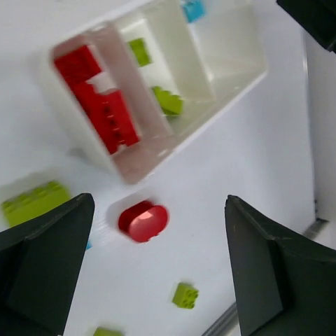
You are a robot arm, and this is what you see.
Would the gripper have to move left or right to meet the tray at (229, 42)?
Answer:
Right!
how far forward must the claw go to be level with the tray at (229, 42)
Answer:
Around 30.1 centimeters to go.
